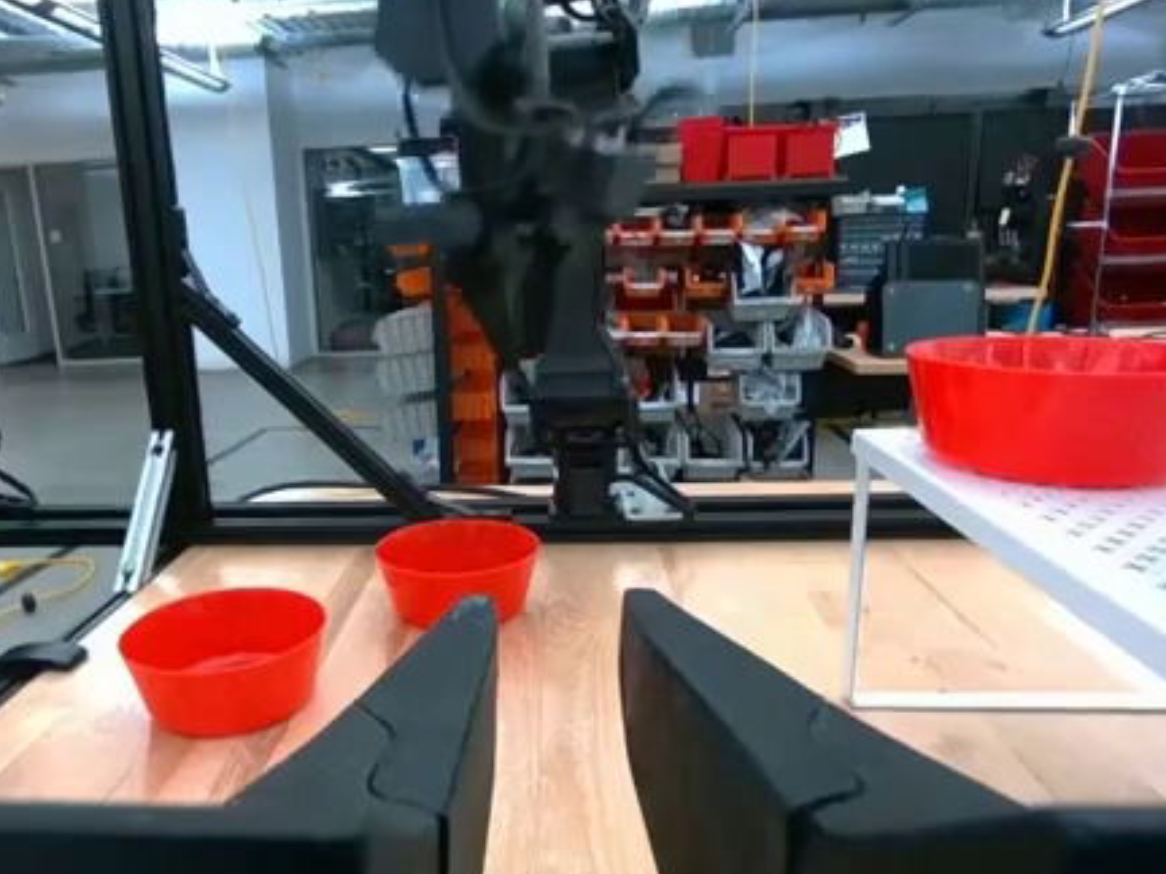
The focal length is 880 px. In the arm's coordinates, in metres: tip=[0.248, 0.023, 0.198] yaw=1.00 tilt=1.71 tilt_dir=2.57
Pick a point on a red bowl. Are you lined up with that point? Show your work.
Red bowl: at (230, 683)
Spot straight below the gripper: below the image
Error right in the image: about -0.144 m
Error up in the image: about 0.325 m
Image right, in the arm's axes = (cos(yaw), sin(yaw)) = (cos(1.00), sin(1.00)) = (0.540, 0.841)
Image up, in the arm's axes = (-sin(yaw), cos(yaw)) = (-0.841, 0.540)
Move = error right * image right + error up * image up = -0.144 * (0.540, 0.841) + 0.325 * (-0.841, 0.540) = (-0.351, 0.054) m
Goal = tip + move = (0.248, 0.023) + (-0.351, 0.054) = (-0.103, 0.077) m
Distance to move = sqrt((-0.351)^2 + 0.054^2) = 0.355 m
Lined up (within 0.02 m)? 0.355 >= 0.02, so no
